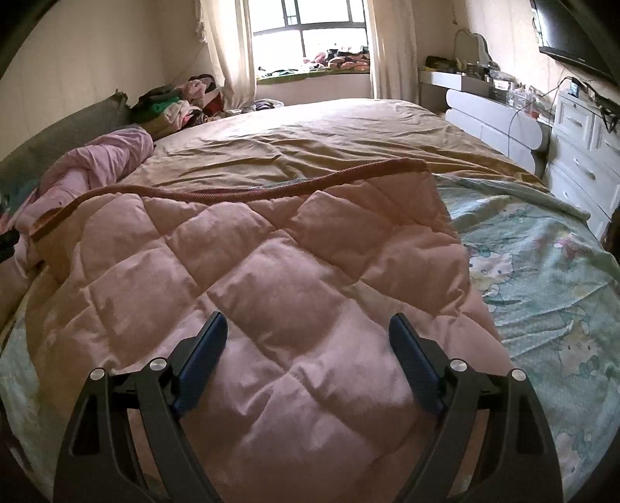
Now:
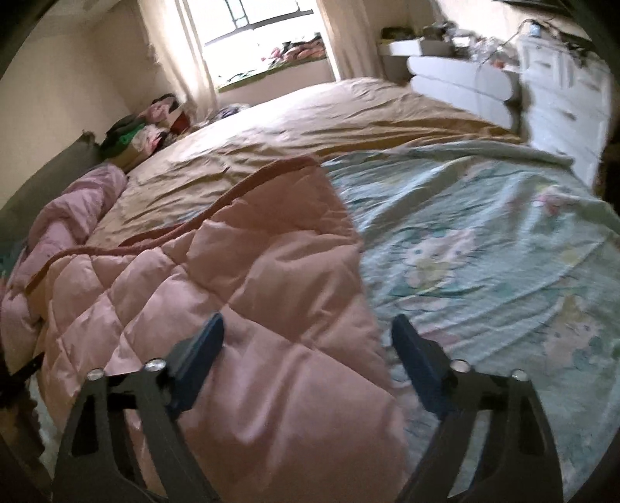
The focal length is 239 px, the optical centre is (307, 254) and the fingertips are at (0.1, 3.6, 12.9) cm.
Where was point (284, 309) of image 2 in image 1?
[428, 289]
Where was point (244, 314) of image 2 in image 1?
[386, 292]
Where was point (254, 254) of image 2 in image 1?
[381, 237]
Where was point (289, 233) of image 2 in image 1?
[411, 225]
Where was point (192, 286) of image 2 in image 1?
[309, 255]
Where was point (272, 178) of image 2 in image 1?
[401, 173]
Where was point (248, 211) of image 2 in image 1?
[377, 195]
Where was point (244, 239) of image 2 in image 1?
[371, 220]
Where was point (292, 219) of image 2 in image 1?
[414, 213]
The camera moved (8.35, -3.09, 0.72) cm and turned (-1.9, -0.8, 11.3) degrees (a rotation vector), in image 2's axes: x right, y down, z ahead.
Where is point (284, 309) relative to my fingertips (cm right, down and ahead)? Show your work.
Match in image 1: (428, 289)
Lens distortion: too large to triangulate
Depth ~ 12.4 cm
Right of the camera = (x - centre x) * depth / focal length = (284 - 307) * 12.4 / 239 = -1.2 cm
Down from the camera = (y - centre y) * depth / focal length = (309 - 254) * 12.4 / 239 = 2.9 cm
From the fingertips = (right, down, depth) - fingertips = (-1.2, 2.9, 12.4) - (0.1, 3.6, 12.9) = (-1.3, -0.7, -0.5) cm
Between the fingers? yes
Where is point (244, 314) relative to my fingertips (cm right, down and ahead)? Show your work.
Match in image 1: (386, 292)
Lens distortion: small
Without the rotation = (386, 292) rotated by (1.9, 0.8, -11.3) degrees = (395, 268)
Shift in x = 395 - 244 = 151 px
Pixels from centre = 395 - 307 = 88 px
Depth = (focal length * move right - pixels from centre * move ahead) / shift = (239 * 8.35 - 88 * 0.72) / 151 = (1995.65 - 63.36) / 151 = 1932.29 / 151 = 12.8 cm
Right of the camera ~ -3.5 cm
Down from the camera ~ 3.4 cm
From the fingertips = (right, down, depth) - fingertips = (-3.5, 3.4, 12.8) - (0.1, 3.6, 12.9) = (-3.6, -0.2, -0.1) cm
Between the fingers? maybe
